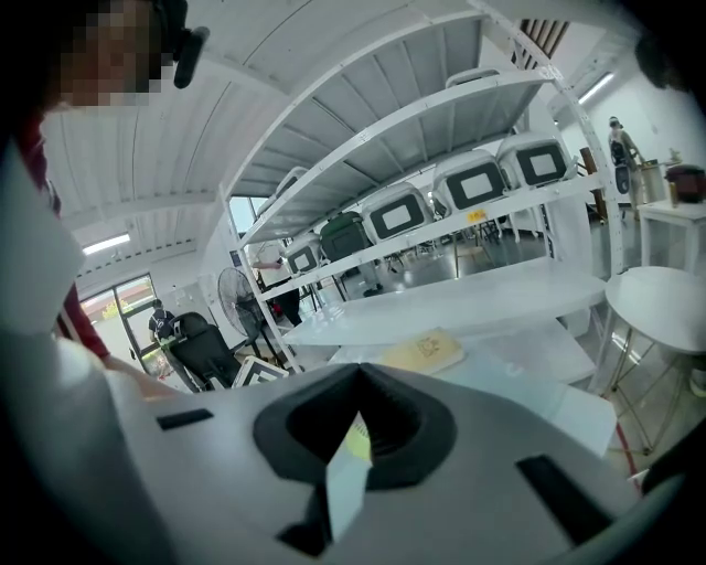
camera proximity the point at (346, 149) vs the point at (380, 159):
the point at (346, 149)
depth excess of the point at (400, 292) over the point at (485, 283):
41.4 cm
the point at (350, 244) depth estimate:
91.5 cm
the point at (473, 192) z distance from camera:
55.6 cm
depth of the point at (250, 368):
21.3 cm
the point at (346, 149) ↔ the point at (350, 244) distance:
47.9 cm
